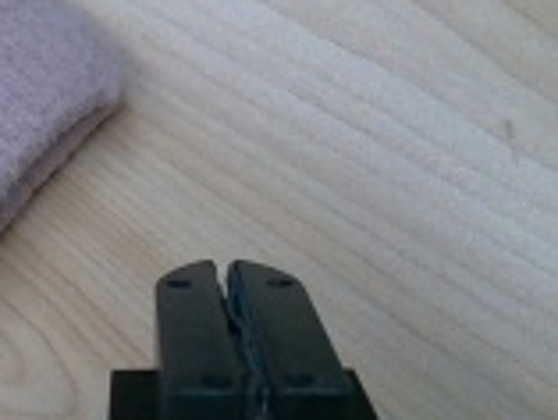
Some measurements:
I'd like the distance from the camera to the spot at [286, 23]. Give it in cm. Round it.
18 centimetres

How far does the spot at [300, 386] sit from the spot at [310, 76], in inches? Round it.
4 inches

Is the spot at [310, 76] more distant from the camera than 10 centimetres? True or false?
true

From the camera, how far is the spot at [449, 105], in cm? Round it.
18 centimetres

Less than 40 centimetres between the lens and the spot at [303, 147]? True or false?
true

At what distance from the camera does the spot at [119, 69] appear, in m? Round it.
0.17 metres

